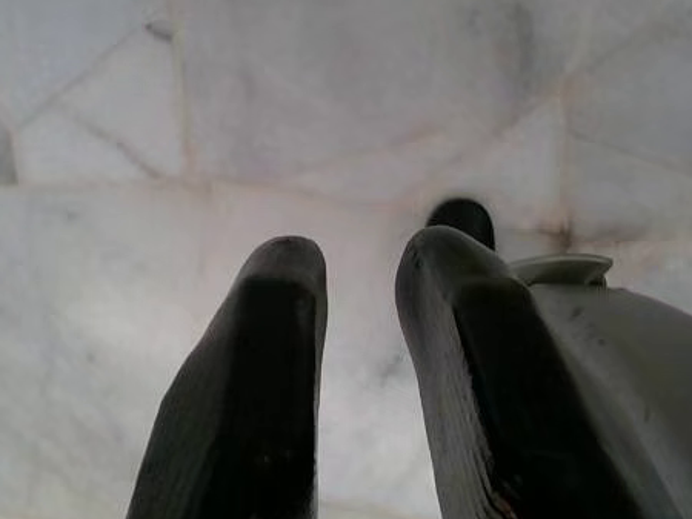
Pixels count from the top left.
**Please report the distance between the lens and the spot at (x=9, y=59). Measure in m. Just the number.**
0.654

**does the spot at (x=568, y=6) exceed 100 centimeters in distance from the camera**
no

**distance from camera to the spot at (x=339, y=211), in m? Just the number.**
0.647

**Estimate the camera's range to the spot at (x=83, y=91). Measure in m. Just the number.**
0.652

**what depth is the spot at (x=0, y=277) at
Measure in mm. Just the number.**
692

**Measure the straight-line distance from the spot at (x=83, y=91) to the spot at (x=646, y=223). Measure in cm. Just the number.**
59.5

